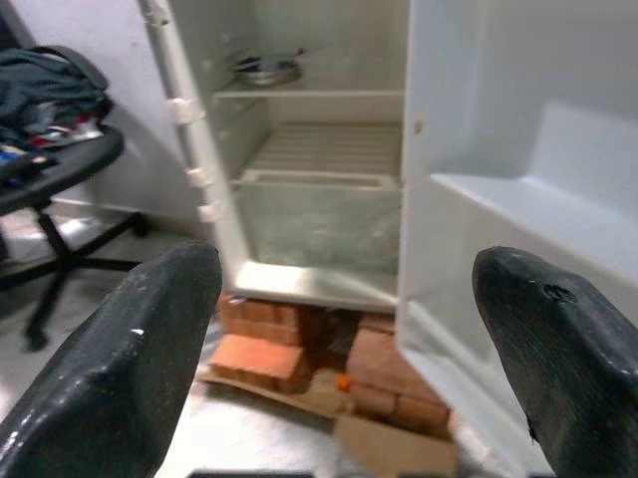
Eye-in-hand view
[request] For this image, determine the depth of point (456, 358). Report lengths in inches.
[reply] 24.2 in
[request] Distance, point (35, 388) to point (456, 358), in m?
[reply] 0.629 m
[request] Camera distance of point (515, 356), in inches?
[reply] 3.3 in
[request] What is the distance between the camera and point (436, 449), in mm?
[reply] 764 mm
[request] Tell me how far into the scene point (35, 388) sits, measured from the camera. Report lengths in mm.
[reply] 58 mm
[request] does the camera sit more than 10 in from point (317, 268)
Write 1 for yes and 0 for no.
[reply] 1
